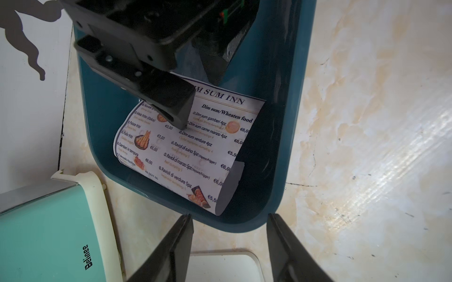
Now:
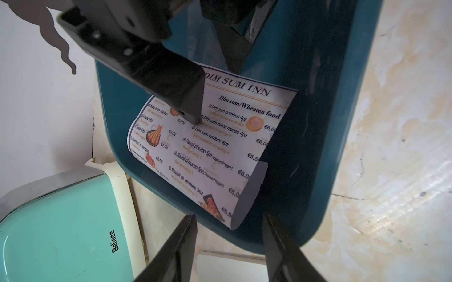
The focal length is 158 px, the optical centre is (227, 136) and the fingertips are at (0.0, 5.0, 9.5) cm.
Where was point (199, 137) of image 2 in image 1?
[186, 140]
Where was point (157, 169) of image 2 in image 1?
[146, 170]
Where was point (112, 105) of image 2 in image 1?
[96, 113]
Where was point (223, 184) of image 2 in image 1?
[208, 176]
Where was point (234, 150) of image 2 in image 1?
[217, 149]
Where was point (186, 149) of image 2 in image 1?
[175, 150]
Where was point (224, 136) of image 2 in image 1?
[207, 138]
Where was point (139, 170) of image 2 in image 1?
[123, 174]
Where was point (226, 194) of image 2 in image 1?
[211, 184]
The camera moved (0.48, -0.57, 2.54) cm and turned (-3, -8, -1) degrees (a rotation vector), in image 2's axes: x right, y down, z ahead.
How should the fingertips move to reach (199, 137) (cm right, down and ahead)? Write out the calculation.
Same point in image 1: (186, 140)
Lens distortion: small
Without the rotation = (186, 140) rotated by (3, 8, 1) degrees = (209, 131)
Shift in x = 209 − 199 = 10 px
Pixels from centre = 209 − 227 = -18 px
Depth = (focal length × move right − pixels from centre × move ahead) ÷ shift = (158 × 0.48 − (-18) × 2.54) ÷ 10 = (75.84 − (-45.72)) ÷ 10 = 121.56 ÷ 10 = 12.2 cm
Right of the camera = (x − centre x) × depth ÷ focal length = (199 − 227) × 12.2 ÷ 158 = -2.2 cm
Down from the camera = (y − centre y) × depth ÷ focal length = (137 − 136) × 12.2 ÷ 158 = 0.1 cm
From the fingertips = (right, down, depth) − fingertips = (-2.2, 0.1, 12.2) − (0.0, 5.0, 9.5) = (-2.2, -4.9, 2.7) cm
Is that point where the fingertips would close? no
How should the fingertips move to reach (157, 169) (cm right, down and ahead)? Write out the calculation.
Same point in image 1: (146, 170)
Lens distortion: small
Without the rotation = (146, 170) rotated by (3, 8, 1) degrees = (172, 159)
Shift in x = 172 − 157 = 15 px
Pixels from centre = 172 − 227 = -55 px
Depth = (focal length × move right − pixels from centre × move ahead) ÷ shift = (158 × 0.48 − (-55) × 2.54) ÷ 15 = (75.84 − (-139.7)) ÷ 15 = 215.54 ÷ 15 = 14.4 cm
Right of the camera ≈ -6.4 cm
Down from the camera ≈ 2.8 cm
From the fingertips = (right, down, depth) − fingertips = (-6.4, 2.8, 14.4) − (0.0, 5.0, 9.5) = (-6.4, -2.2, 4.9) cm
Is that point where the fingertips would close? no
